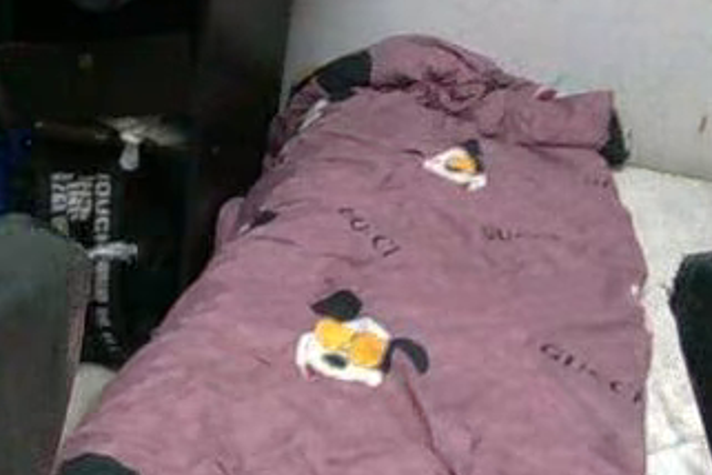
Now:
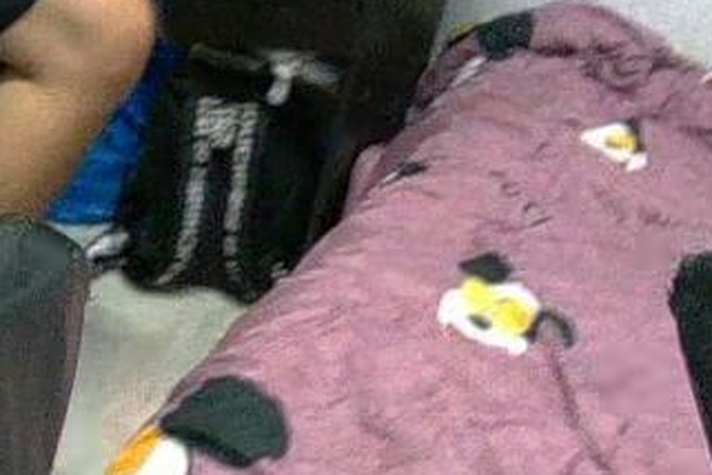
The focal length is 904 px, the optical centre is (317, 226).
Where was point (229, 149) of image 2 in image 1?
[89, 221]
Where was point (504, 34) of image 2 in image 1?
[344, 74]
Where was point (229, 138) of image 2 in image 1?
[87, 210]
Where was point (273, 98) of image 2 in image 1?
[126, 165]
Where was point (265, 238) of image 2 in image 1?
[137, 305]
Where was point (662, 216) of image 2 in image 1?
[505, 230]
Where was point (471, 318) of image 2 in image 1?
[326, 358]
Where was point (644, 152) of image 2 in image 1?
[483, 171]
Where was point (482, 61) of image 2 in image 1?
[326, 102]
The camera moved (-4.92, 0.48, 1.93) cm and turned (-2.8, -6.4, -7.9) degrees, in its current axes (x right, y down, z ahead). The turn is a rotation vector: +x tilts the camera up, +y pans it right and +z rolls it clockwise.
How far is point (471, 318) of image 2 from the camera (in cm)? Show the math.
Same point in image 1: (326, 358)
Lens distortion: small
Without the rotation = (326, 358) rotated by (2.8, 6.4, 7.9) degrees = (412, 321)
Disparity in x = 412 − 471 = -59 px
Pixels from centre = 412 − 317 = 95 px
Depth = (focal length × move right − pixels from centre × move ahead) / disparity = (904 × (-4.92) − 95 × 1.93) / (-59) = (-4447.68 − 183.35) / (-59) = -4631.03 / (-59) = 78.5 cm
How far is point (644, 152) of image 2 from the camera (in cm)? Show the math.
Same point in image 1: (483, 171)
Lens distortion: small
Without the rotation = (483, 171) rotated by (2.8, 6.4, 7.9) degrees = (600, 156)
Disparity in x = 600 − 644 = -44 px
Pixels from centre = 600 − 317 = 283 px
Depth = (focal length × move right − pixels from centre × move ahead) / disparity = (904 × (-4.92) − 283 × 1.93) / (-44) = (-4447.68 − 546.19) / (-44) = -4993.87 / (-44) = 113.5 cm
